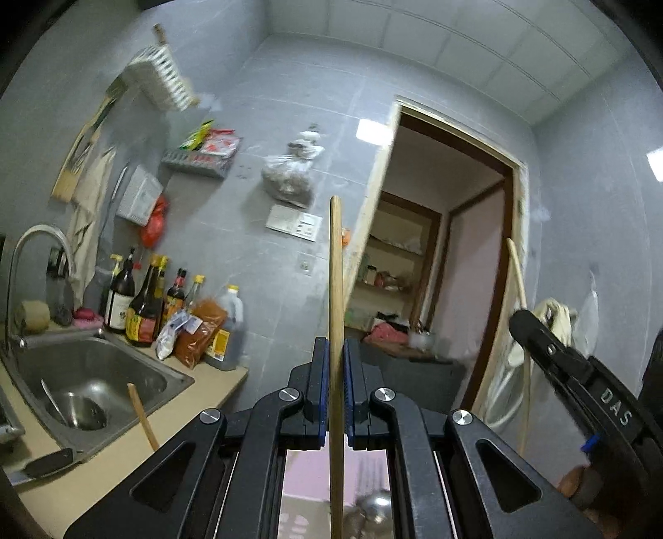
(1) The surface at (x=390, y=207) is further than the sink at (x=124, y=375) by how much, in cm? Round it.
Solution: About 177 cm.
(2) Give me the range from the camera to the thick stick at (x=336, y=290). (Unit: cm) Round it.
Solution: About 14 cm.
(3) From the surface at (x=159, y=118), how far is the surface at (x=390, y=207), in cm? Round it.
Solution: About 200 cm.
(4) Judging from the image, how far is the thick stick at (x=336, y=290) from the sink at (x=124, y=375), in cm? Round it.
Solution: About 68 cm.
(5) depth of the surface at (x=159, y=118)
(Unit: cm) Round it.
Solution: About 56 cm.
(6) What's the range from the camera to the surface at (x=450, y=225), in cm? Round it.
Solution: About 204 cm.
(7) depth from camera for the surface at (x=535, y=377)
(Unit: cm) Round it.
Solution: About 71 cm.
(8) how far away is the surface at (x=333, y=151) from the surface at (x=535, y=377)
(Unit: cm) Round it.
Solution: About 118 cm.
